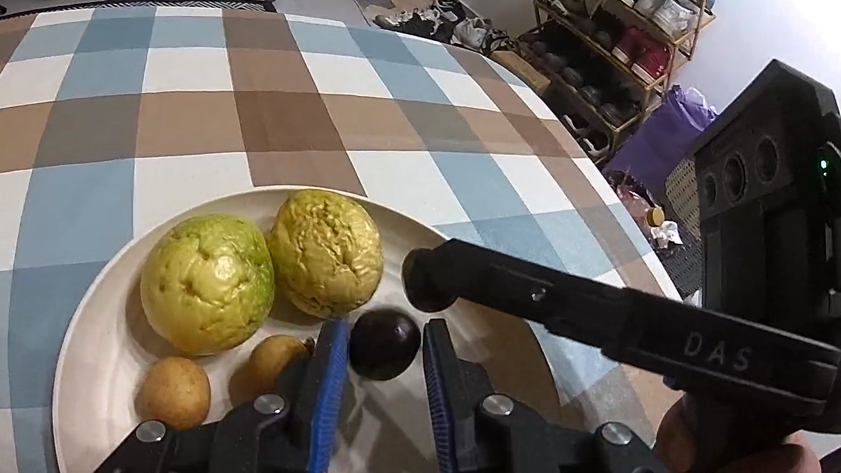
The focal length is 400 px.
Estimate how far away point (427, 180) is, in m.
0.261
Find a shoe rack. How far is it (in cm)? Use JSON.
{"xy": [623, 12], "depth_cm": 119.0}
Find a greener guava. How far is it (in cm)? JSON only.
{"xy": [207, 285], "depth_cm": 10.9}
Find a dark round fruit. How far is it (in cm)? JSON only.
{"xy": [384, 347], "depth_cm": 12.3}
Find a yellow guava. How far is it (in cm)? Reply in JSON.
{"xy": [327, 251], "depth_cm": 13.8}
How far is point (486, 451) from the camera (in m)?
0.070
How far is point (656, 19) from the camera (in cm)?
102.1
